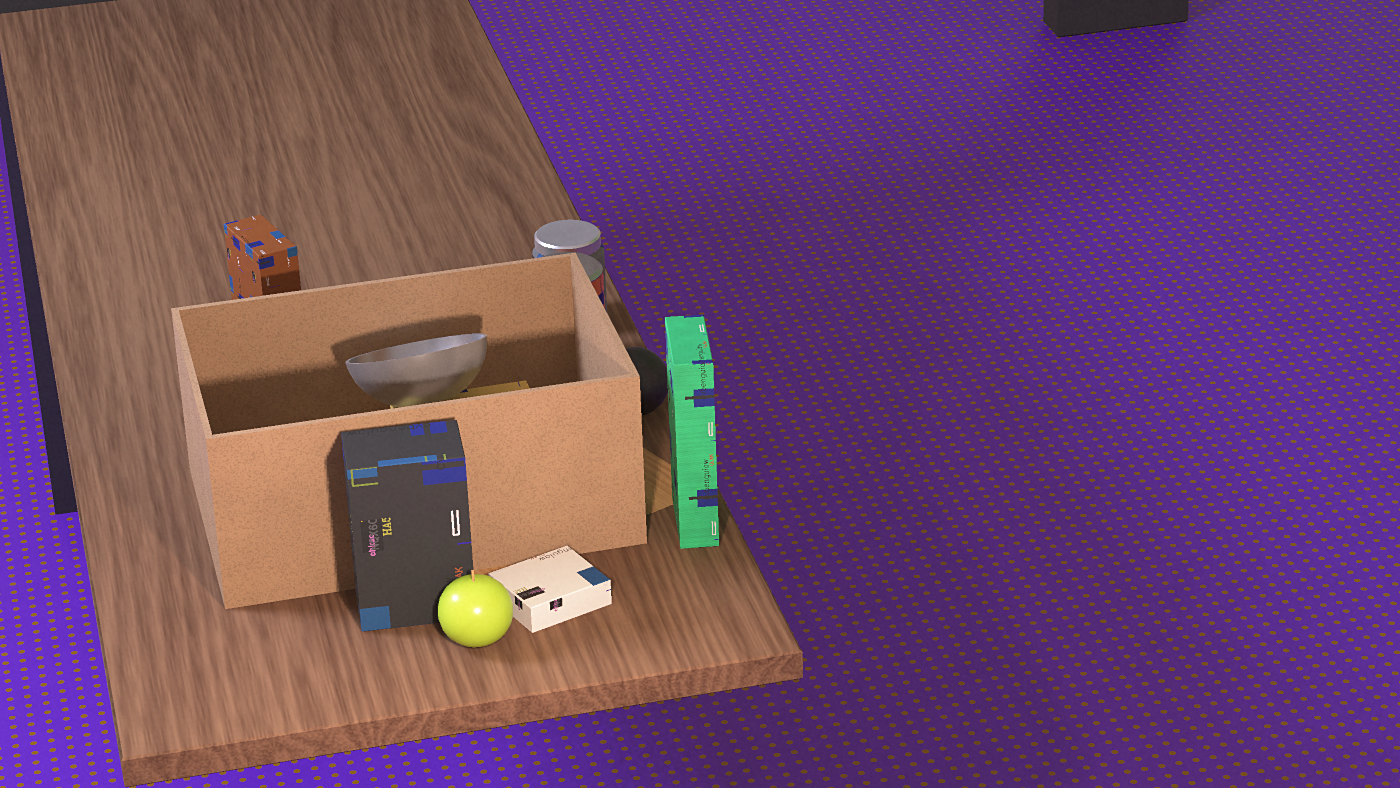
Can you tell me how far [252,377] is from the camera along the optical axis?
317.2cm

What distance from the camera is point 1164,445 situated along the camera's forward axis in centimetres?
466.3

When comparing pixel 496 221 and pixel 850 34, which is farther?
pixel 850 34

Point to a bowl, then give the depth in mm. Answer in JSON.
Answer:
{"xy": [420, 369], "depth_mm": 3053}

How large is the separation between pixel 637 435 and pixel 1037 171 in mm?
2562

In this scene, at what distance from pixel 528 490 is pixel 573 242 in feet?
1.468

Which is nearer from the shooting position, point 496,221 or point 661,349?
point 496,221

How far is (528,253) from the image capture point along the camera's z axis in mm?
3599

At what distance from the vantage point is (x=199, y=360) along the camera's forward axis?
315.1 cm

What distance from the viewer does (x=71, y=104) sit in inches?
157.14

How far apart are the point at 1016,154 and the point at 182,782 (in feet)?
6.768

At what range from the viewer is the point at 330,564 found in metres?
2.990

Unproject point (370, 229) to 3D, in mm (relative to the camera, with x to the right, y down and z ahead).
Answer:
(-354, -177, 3663)

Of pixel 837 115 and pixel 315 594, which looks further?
pixel 837 115

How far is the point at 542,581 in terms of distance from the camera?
295.9cm

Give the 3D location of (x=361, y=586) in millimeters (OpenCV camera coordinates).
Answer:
(-290, 165, 2922)

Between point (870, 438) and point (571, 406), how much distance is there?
1764 millimetres

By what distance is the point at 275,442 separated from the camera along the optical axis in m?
2.922
